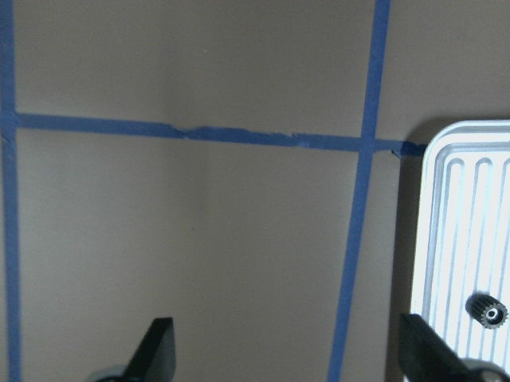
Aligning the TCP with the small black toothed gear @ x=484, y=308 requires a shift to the right.
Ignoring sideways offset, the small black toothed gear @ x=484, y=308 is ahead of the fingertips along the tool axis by 10.8 cm.
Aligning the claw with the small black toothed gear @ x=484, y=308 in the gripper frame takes 15.5 cm to the right and 4.1 cm down.
